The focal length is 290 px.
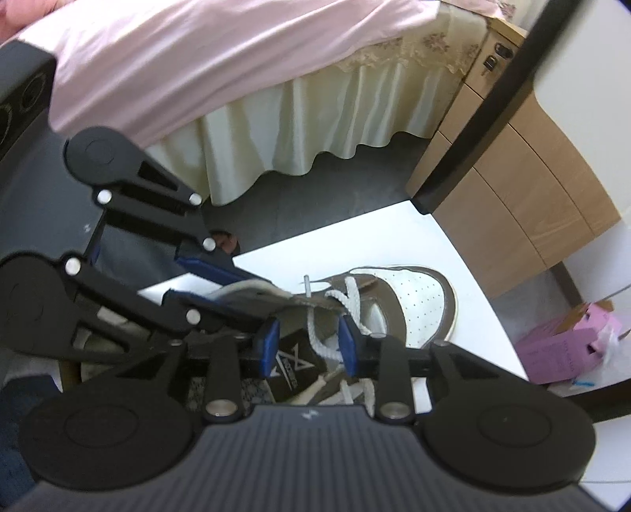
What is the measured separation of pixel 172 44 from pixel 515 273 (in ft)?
2.54

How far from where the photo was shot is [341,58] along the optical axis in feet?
1.33

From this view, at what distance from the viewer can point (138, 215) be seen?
0.424 ft

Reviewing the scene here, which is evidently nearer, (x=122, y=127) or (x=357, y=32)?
(x=122, y=127)

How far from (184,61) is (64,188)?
30.0cm

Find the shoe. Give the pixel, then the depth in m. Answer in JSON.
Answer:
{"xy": [410, 299], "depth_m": 0.193}

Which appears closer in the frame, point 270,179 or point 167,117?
point 167,117

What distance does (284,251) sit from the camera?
0.908 feet

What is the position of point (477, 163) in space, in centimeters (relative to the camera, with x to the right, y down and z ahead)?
(36.3, -19.6, 54.0)

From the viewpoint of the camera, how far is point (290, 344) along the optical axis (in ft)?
0.60

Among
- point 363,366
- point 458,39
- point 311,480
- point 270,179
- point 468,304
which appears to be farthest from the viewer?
point 270,179

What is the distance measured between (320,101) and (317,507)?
57.8 cm

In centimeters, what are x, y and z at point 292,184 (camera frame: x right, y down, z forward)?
(-4.6, -19.6, 81.4)

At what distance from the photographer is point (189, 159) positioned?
1.524ft

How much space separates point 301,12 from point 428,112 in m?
0.48

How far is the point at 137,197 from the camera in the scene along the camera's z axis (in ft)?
0.46

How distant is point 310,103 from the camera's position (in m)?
0.50

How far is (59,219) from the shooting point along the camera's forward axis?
10.1 cm
